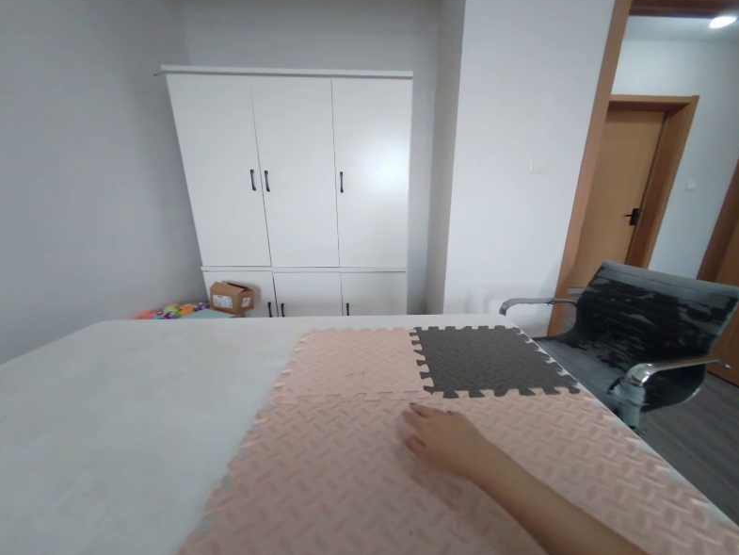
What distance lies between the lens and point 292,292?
180.6cm

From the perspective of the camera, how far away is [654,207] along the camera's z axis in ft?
9.336

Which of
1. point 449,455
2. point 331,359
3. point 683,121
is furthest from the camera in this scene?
point 683,121

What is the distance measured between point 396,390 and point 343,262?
3.788 ft

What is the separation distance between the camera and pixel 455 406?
536 mm

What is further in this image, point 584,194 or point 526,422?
point 584,194

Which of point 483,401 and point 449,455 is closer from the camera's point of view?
point 449,455

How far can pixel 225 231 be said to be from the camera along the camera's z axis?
1.611 metres

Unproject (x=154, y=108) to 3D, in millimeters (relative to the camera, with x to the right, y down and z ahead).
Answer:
(-901, -943, 1219)

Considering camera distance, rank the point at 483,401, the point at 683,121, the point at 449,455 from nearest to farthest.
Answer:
the point at 449,455 → the point at 483,401 → the point at 683,121

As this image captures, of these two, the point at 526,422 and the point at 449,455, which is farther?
the point at 526,422

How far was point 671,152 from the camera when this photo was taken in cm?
244.0

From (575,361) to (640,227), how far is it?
3.143 meters

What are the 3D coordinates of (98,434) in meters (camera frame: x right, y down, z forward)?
(-0.407, 0.310, 0.522)

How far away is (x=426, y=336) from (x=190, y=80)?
64.87 inches

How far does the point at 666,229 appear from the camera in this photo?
293.4 cm

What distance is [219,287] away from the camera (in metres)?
1.649

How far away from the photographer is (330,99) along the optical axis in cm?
121.1

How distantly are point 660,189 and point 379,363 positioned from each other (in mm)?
3953

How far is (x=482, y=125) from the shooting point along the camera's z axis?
1.126 metres

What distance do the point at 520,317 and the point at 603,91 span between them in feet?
4.791

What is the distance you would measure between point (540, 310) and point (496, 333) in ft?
3.346

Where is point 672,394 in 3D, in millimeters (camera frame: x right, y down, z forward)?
(1012, 513, 946)
